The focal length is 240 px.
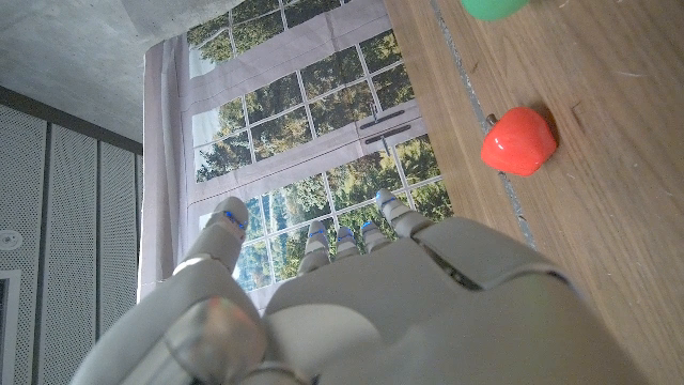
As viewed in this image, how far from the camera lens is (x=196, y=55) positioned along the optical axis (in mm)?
874

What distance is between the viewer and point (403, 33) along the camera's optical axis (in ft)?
1.993

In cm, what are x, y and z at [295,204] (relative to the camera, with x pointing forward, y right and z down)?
(65.7, -11.3, 1.7)

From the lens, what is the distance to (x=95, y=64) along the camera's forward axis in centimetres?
98.6

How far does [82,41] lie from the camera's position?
0.897m

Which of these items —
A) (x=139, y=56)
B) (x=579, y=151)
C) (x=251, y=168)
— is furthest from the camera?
(x=139, y=56)

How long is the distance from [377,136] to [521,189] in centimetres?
39.8

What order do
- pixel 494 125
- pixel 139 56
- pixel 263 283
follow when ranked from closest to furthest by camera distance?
pixel 494 125
pixel 263 283
pixel 139 56

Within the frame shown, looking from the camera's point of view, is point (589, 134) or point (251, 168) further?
point (251, 168)

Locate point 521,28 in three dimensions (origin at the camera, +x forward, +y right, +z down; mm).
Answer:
(233, 179, -152)

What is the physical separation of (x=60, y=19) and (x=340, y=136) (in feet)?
3.445

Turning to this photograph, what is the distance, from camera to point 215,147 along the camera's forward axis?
0.759 metres

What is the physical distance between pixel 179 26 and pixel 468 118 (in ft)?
3.584

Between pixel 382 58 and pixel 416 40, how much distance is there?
185mm

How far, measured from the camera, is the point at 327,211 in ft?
2.084

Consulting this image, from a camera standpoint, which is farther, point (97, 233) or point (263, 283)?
point (97, 233)

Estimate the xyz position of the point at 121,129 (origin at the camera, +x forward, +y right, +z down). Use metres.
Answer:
(1.361, -1.225, -0.356)

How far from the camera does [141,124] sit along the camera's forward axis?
1359 millimetres

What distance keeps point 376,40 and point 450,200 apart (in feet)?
1.589

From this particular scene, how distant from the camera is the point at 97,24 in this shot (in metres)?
0.860

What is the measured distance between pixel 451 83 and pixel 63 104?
165.8cm

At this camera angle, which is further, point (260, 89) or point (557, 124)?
point (260, 89)

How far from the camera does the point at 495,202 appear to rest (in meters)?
0.367
